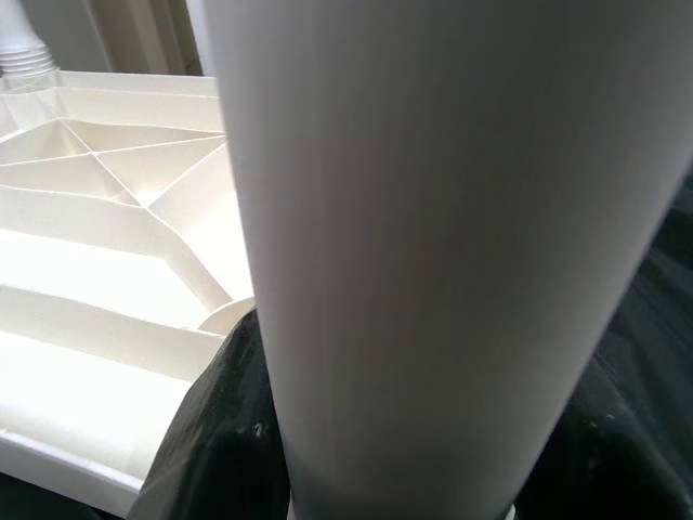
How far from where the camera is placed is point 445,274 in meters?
0.048

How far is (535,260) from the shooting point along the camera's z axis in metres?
0.047

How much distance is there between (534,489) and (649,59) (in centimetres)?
5.5

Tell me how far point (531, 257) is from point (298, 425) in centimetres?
3.7

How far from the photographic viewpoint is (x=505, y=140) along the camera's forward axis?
1.61 inches

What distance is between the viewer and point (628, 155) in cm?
4.3

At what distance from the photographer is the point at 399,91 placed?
4.0 cm

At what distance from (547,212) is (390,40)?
23mm

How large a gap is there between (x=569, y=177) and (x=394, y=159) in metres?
0.017

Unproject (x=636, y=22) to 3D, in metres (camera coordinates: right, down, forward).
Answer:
(0.024, -0.020, 0.037)

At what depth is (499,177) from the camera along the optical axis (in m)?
0.043

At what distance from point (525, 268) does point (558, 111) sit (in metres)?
0.017

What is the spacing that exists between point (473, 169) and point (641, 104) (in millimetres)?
16

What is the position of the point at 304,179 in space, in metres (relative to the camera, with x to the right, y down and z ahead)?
(-0.005, -0.008, 0.048)

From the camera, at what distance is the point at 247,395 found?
0.199 ft

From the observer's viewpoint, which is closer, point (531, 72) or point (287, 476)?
point (531, 72)

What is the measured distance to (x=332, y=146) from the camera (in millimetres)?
45

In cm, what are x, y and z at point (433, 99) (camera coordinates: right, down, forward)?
(0.8, -1.4, 4.0)

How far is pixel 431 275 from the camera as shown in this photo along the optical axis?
49 millimetres

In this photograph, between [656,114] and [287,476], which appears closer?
[656,114]

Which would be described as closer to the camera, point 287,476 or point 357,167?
point 357,167
